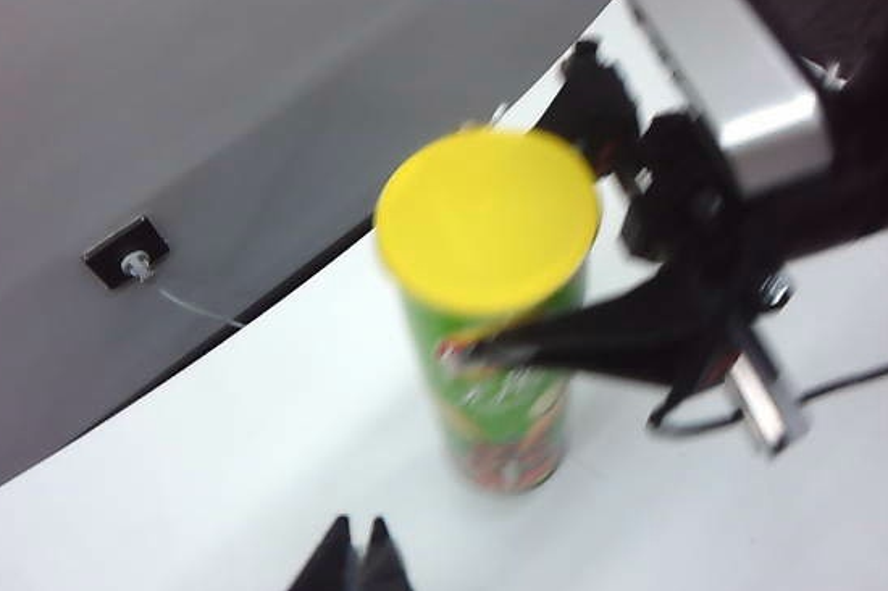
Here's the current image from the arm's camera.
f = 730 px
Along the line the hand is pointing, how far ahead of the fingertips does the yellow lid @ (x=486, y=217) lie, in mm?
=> 148
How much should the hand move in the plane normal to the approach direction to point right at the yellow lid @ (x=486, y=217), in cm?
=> right: 2.7 / down: 2.5
